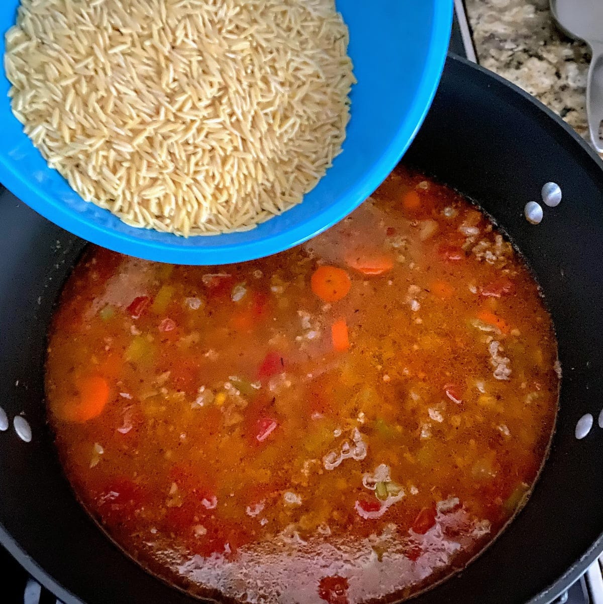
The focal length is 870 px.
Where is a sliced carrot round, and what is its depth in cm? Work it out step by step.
Pixel: (87, 400)
Edge pixels: (68, 420), (105, 379)
Apparent span = sqrt((105 - 68)**2 + (420 - 379)**2) = 55 px
Real span ~ 3.0 cm
Depth = focal length * real span / apparent span = 870 * 3.0 / 55 = 47.5 cm
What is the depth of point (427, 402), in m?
0.462
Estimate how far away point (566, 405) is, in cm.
45.9
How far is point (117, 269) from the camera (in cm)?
49.9
